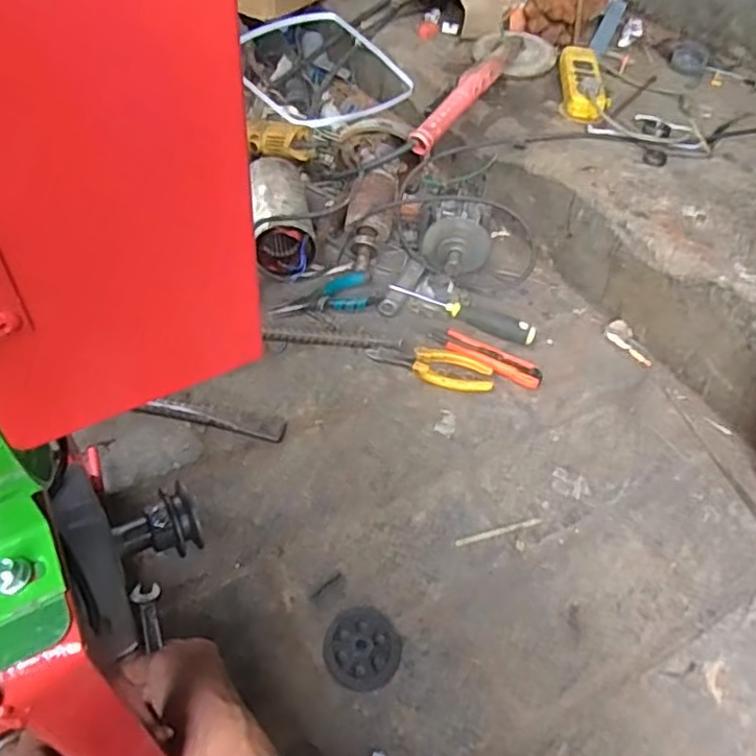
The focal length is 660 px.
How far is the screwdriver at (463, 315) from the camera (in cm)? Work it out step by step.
Edges: (391, 284), (535, 339)
Actual span across the view ≈ 21.8 cm
Apparent span = √((535 - 391)² + (339 - 284)²) = 154 px
Depth = focal length × actual span / apparent span = 660 × 21.8 / 154 = 93.4 cm
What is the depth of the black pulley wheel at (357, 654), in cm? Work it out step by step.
Edges: (362, 605), (362, 693)
Actual span across the view ≈ 8.1 cm
Apparent span = 693 - 605 = 88 px
Depth = focal length × actual span / apparent span = 660 × 8.1 / 88 = 60.8 cm
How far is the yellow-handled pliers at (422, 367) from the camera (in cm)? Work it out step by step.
Edges: (365, 350), (494, 382)
Actual span across the view ≈ 17.4 cm
Apparent span = √((494 - 365)² + (382 - 350)²) = 133 px
Depth = focal length × actual span / apparent span = 660 × 17.4 / 133 = 86.3 cm
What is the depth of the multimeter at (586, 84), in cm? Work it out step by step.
Edges: (580, 46), (586, 124)
Actual span across the view ≈ 13.0 cm
Apparent span = √((586 - 580)² + (124 - 46)²) = 78 px
Depth = focal length × actual span / apparent span = 660 × 13.0 / 78 = 110.0 cm
